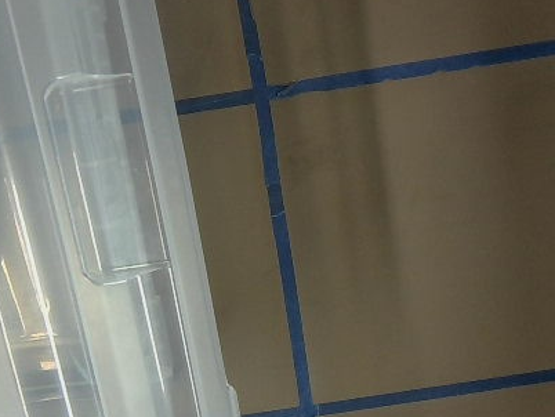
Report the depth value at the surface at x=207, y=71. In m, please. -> About 0.44 m
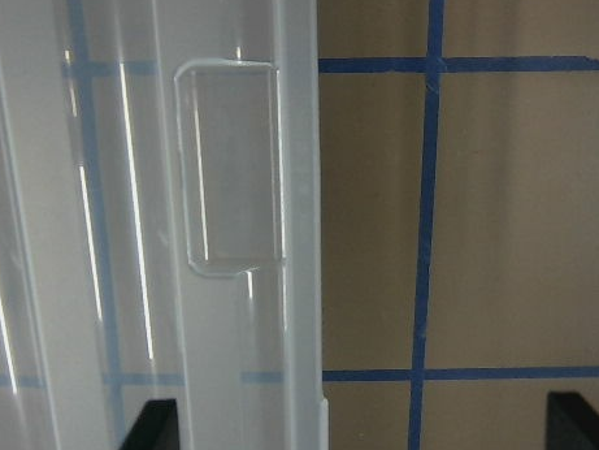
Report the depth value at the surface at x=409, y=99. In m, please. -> About 0.41 m
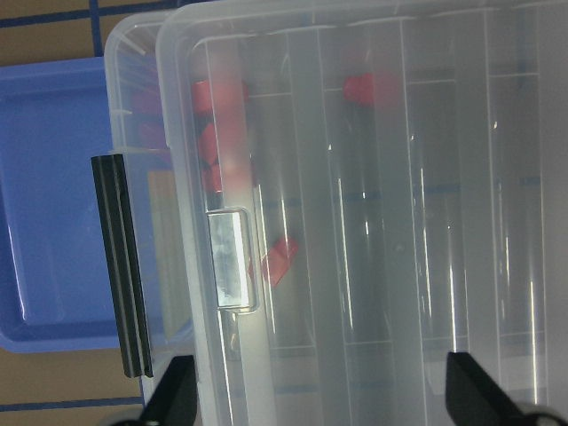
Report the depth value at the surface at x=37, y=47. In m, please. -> About 0.48 m
